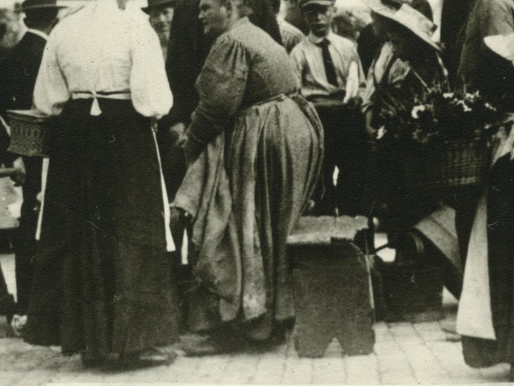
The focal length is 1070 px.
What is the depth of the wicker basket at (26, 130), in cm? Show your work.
Edge pixels: (28, 109), (28, 157)
True size ≈ 28.1 cm
Size in pixels = 157 - 109 = 48 px
Depth = focal length * true size / size in pixels = 1070 * 28.1 / 48 = 626.4 cm
